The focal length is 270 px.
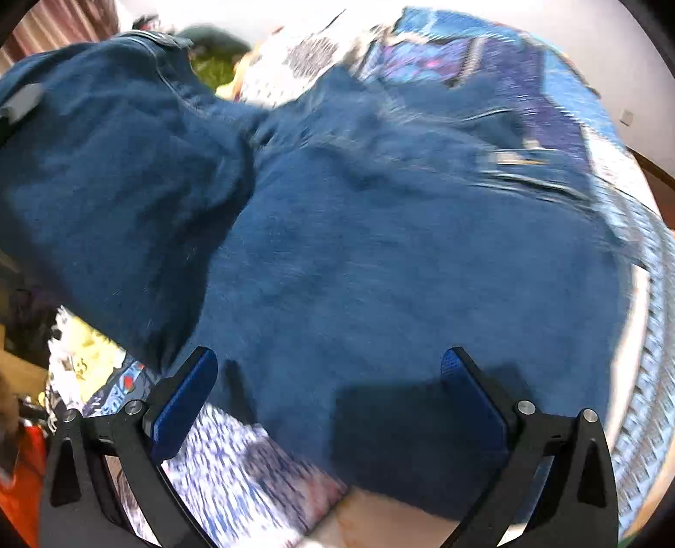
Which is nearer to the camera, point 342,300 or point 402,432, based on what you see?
point 402,432

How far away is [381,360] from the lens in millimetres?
126

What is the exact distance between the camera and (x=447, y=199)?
5.43 inches

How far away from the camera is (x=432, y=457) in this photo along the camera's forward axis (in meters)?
0.099

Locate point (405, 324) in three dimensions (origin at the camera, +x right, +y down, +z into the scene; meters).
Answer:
(0.034, 0.025, 0.130)

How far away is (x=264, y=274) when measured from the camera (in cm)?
16.0

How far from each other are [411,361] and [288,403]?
2.71 inches

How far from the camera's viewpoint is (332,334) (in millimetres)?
138

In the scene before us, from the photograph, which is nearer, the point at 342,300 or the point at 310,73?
the point at 342,300

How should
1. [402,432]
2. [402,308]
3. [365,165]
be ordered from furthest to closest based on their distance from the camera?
[365,165]
[402,308]
[402,432]

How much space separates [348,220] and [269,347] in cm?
8.8

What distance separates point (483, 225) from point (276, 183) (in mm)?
140

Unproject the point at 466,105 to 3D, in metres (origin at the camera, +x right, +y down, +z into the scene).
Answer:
(0.095, -0.123, 0.149)

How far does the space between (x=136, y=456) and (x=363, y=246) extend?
14.2 centimetres

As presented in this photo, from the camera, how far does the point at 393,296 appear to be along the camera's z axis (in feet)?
0.450

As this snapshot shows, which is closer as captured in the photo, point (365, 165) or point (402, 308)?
point (402, 308)

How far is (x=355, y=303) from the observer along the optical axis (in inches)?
5.56

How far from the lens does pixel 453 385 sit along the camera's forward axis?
9.6 cm

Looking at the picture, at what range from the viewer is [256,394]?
0.450ft

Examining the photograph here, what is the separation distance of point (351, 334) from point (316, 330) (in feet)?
0.064

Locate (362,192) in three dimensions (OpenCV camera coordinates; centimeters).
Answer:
(1.5, -5.0, 15.8)

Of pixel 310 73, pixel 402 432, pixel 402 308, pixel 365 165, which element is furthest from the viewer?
pixel 310 73

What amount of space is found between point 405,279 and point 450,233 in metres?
0.037
